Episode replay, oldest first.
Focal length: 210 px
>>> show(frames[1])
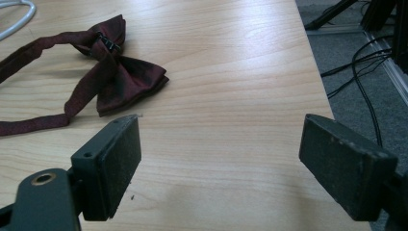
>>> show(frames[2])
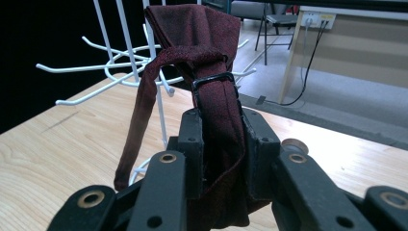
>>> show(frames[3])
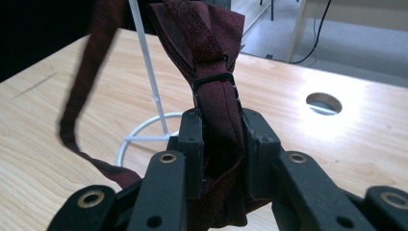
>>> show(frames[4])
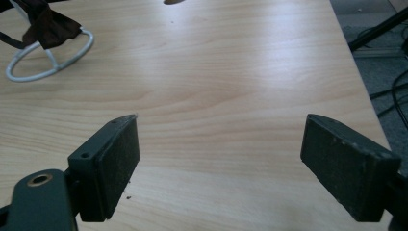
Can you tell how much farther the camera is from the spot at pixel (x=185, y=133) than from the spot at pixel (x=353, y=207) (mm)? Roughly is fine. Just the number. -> 111
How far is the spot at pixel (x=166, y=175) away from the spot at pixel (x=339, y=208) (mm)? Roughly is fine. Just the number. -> 115
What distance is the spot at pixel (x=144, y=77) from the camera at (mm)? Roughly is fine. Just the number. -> 245
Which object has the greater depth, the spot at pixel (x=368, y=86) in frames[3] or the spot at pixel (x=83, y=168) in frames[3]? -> spot at pixel (x=368, y=86) in frames[3]
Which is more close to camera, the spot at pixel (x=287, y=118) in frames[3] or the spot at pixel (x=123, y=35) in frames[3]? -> spot at pixel (x=287, y=118) in frames[3]
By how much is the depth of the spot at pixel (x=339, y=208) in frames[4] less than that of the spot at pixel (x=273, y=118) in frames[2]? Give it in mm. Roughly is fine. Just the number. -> 336
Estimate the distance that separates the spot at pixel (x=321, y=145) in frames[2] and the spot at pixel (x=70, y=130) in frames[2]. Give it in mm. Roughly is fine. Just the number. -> 509
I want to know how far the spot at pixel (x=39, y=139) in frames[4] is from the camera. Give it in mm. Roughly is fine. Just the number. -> 209
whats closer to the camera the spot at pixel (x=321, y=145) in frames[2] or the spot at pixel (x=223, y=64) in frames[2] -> spot at pixel (x=223, y=64) in frames[2]
